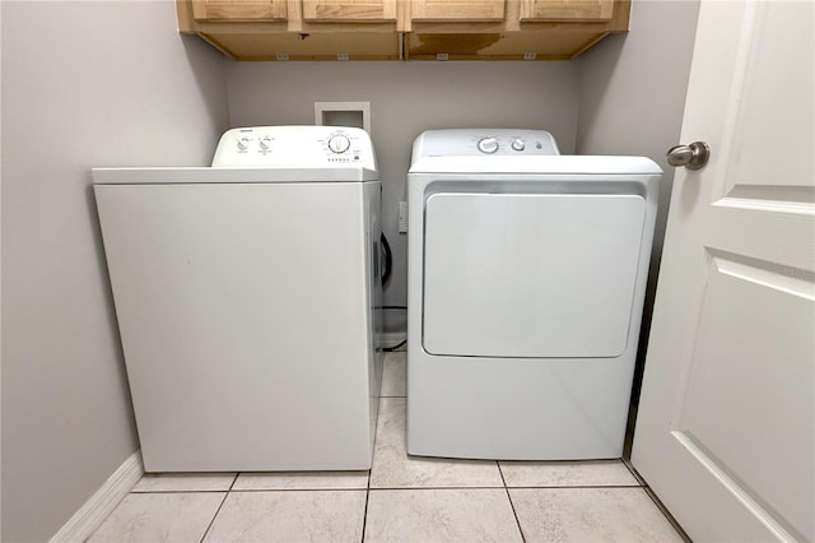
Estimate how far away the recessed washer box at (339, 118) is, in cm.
168.9
